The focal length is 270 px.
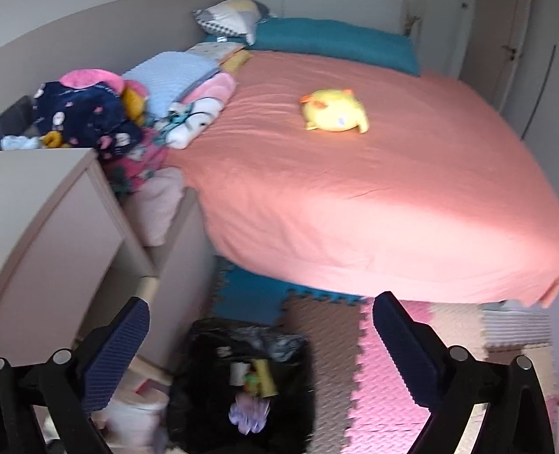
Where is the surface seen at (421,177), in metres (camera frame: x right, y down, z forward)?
(0.418, -0.141, 0.711)

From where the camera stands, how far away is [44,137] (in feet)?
1.331

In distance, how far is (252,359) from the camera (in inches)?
30.75

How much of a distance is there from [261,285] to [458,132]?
1.033 meters

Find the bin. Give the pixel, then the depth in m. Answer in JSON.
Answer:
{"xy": [214, 432], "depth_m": 0.585}

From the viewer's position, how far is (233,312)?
36.62 inches

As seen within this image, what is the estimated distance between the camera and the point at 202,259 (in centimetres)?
83.2

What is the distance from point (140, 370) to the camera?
0.487 meters

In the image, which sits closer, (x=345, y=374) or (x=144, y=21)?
(x=345, y=374)

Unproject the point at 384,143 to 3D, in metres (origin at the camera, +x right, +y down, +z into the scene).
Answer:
(0.342, -0.266, 0.805)

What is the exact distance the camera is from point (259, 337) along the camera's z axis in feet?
2.190

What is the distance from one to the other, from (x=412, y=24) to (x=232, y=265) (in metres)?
3.885

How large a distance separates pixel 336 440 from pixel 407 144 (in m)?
0.973

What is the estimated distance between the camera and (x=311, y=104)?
0.800m

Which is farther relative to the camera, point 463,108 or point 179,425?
point 463,108

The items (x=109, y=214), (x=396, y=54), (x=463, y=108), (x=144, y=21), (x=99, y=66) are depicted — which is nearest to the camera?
(x=109, y=214)

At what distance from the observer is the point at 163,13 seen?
0.958m

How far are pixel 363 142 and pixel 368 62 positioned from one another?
1.034 metres
